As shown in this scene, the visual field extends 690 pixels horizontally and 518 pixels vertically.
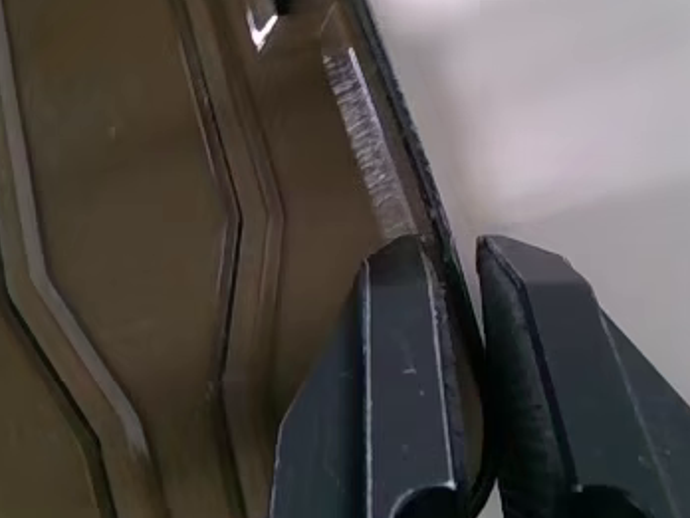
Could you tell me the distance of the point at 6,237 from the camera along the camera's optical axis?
0.348ft

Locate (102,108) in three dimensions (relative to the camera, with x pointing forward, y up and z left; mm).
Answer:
(113, 22, 35)

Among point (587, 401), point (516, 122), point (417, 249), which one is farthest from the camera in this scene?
point (516, 122)

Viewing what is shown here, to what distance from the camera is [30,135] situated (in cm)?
11.1

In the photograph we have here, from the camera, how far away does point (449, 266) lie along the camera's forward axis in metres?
0.097

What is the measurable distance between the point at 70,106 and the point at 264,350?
4.7cm

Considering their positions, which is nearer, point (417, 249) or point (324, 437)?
point (324, 437)

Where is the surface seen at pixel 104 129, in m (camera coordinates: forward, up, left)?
(0.112, 0.019, 0.035)

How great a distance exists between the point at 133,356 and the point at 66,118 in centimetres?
3.7

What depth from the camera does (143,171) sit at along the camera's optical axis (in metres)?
0.110

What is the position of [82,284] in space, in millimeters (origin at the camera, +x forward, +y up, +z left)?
(104, -3, 35)

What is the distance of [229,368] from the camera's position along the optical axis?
100mm

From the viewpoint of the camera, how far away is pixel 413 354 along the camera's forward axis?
0.235ft

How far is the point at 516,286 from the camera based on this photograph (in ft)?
0.256

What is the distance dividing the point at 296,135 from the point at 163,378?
3.8 cm

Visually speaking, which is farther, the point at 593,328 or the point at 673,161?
the point at 673,161

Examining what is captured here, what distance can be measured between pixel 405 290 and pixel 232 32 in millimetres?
56

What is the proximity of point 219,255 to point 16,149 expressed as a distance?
0.034 m

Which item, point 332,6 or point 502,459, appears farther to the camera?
point 332,6

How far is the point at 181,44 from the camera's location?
0.116 m

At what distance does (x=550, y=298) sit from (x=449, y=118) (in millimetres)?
50

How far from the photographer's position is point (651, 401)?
2.62 inches

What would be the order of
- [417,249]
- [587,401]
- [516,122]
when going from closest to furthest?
[587,401]
[417,249]
[516,122]
